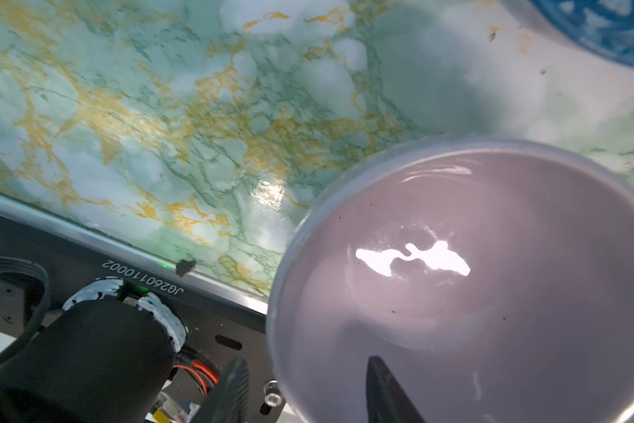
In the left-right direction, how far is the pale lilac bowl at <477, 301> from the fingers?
Right by 8.2 centimeters.

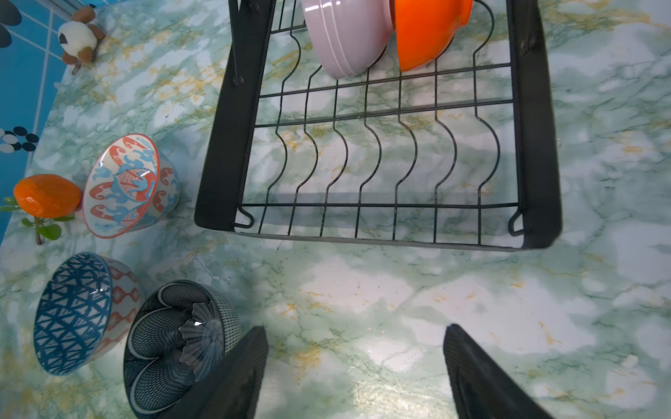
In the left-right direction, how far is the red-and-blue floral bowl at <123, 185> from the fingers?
Left by 31.3 centimeters.

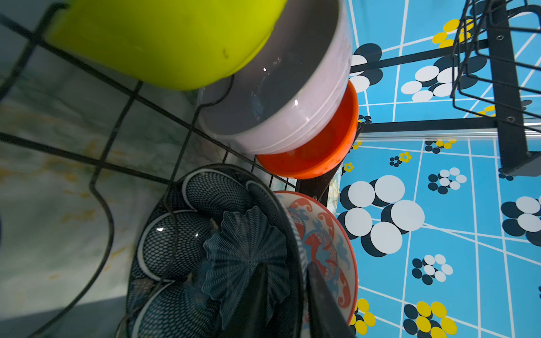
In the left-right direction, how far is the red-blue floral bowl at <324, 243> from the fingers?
Right by 3.9 centimeters.

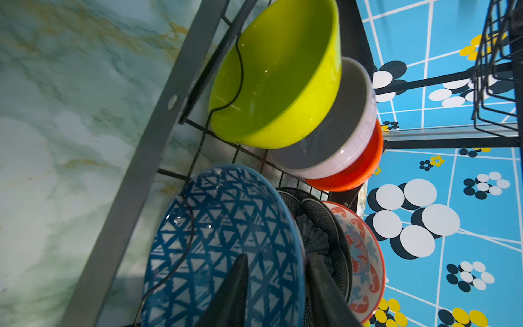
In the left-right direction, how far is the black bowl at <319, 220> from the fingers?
Right by 4.2 centimeters.

